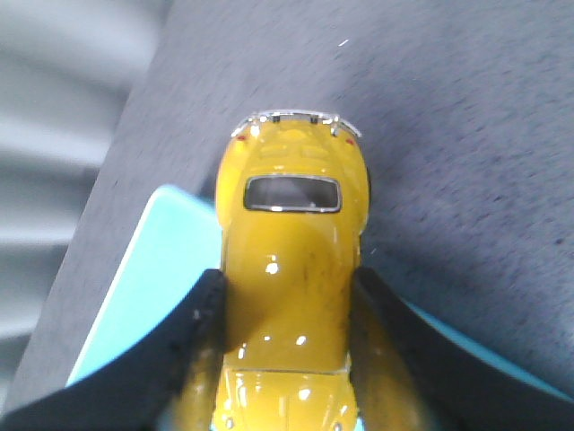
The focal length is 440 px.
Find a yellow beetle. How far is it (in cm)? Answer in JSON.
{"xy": [291, 195], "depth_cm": 11.0}
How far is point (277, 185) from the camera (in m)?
0.111
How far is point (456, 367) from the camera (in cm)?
7.0
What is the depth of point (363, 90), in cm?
34.0
